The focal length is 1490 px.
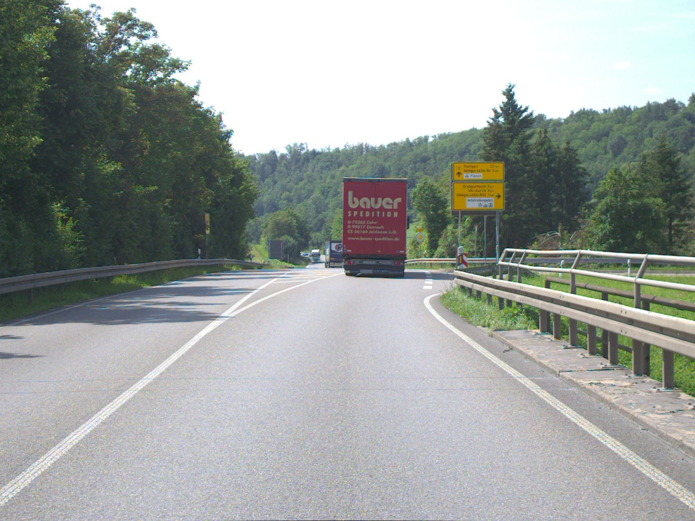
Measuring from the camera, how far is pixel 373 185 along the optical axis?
58.3 meters

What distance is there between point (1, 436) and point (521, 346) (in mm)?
10213

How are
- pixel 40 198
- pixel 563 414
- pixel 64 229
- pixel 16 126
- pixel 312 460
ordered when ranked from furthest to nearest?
pixel 64 229 > pixel 40 198 > pixel 16 126 > pixel 563 414 > pixel 312 460

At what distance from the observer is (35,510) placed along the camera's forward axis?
8.33m

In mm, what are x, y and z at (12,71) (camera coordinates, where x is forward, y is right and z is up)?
(31467, -7100, 3968)

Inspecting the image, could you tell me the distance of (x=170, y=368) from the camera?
17235 mm

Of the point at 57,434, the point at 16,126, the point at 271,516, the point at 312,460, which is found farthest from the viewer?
the point at 16,126

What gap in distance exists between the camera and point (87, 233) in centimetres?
4972

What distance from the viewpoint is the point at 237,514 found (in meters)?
8.21

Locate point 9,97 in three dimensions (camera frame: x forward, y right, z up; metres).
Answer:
(31.36, -7.13, 3.43)

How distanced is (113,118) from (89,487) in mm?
36258

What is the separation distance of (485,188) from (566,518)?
71.0m

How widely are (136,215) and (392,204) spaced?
10858 mm

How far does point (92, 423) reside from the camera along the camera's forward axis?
12.2 metres

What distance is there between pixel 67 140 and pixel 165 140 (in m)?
26.8

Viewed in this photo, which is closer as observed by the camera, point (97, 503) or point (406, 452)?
point (97, 503)

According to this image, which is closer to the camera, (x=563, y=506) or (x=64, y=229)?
(x=563, y=506)

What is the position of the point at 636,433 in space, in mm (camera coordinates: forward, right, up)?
(11737, 2276, -1351)

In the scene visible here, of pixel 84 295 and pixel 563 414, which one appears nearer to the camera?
pixel 563 414

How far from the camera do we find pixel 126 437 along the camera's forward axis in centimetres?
1121

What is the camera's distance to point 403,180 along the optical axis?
58.1m

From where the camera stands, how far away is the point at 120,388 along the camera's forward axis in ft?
49.1

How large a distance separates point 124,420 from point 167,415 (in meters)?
0.45
